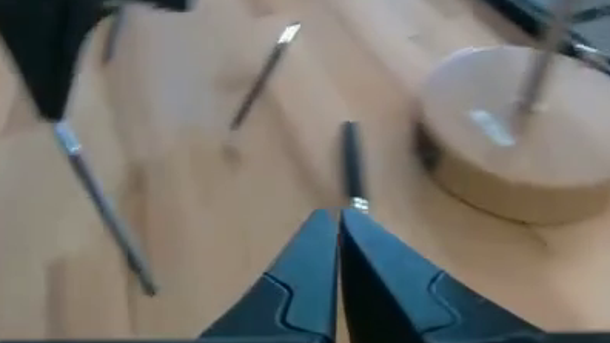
the short brush @ column 350, row 165 z distance from camera:
322 mm.
the point at column 298, row 320 or the point at column 373, row 226 farther away:
The point at column 373, row 226.
the point at column 385, row 89 behind the point at column 453, row 220 (depth):
87 mm.
depth at the point at column 76, row 125:
374 mm.
the point at column 601, row 22 camera distance:
1909 mm.
